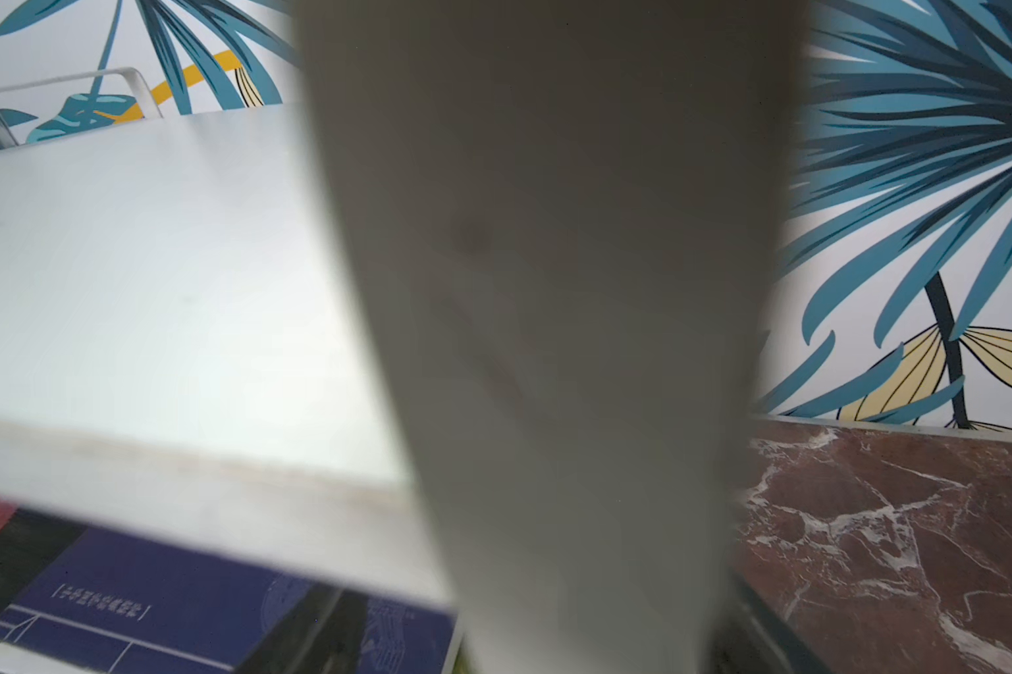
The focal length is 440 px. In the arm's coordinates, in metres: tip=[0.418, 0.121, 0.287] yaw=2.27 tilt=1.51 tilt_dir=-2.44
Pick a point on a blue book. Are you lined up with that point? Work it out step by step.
Blue book: pixel (156, 615)
Where the gripper would land if lowered straight down: below the picture
Offset right in the picture ≈ -0.150 m
Offset up in the picture ≈ 0.036 m
Picture right, in the arm's axes = (cos(yaw), sin(yaw)) = (cos(2.27), sin(2.27)) = (-0.644, 0.765)
Picture up, in the arm's axes = (-sin(yaw), cos(yaw)) = (-0.765, -0.644)
Move = offset right * picture right + offset up * picture up = -0.150 * (-0.644, 0.765) + 0.036 * (-0.765, -0.644) = (0.069, -0.138) m
Goal = tip + move = (0.418, 0.121) + (0.069, -0.138) = (0.487, -0.017) m
Length of the move = sqrt(0.069^2 + (-0.138)^2) = 0.154 m
Lined up (within 0.02 m)? 0.154 >= 0.02, so no
